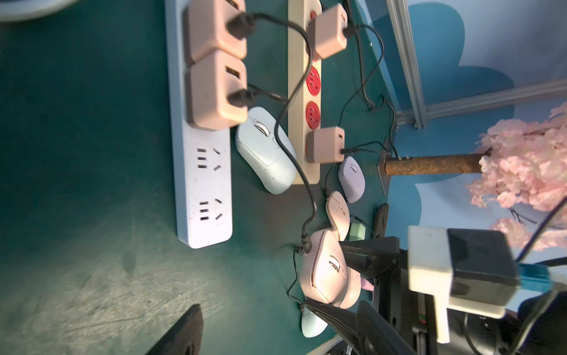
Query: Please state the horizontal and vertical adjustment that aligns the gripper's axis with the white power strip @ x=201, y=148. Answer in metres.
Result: 0.07 metres left; 0.04 metres up
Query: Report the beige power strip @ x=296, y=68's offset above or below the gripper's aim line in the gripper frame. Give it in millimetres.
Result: 108 millimetres up
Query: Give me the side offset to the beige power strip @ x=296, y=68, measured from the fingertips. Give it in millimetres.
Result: 23 millimetres right
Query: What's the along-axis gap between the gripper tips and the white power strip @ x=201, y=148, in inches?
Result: 4 inches
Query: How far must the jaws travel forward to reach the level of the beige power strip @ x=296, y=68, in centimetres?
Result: 25 centimetres
